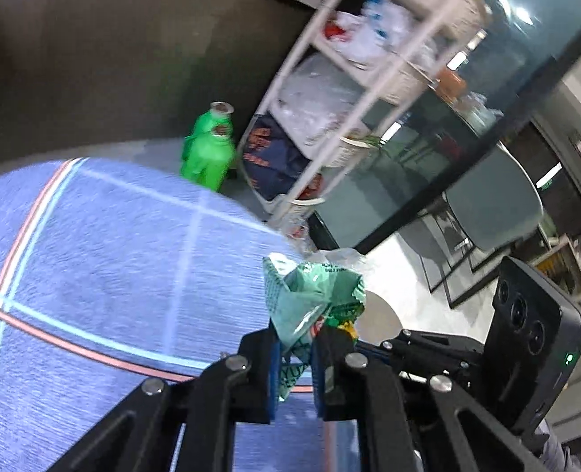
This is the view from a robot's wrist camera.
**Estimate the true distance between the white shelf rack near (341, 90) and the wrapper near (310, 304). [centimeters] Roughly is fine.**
81 centimeters

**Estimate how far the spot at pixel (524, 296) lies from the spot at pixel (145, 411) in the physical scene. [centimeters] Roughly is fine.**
19 centimeters

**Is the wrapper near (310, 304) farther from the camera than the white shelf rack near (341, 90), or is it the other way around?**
the white shelf rack

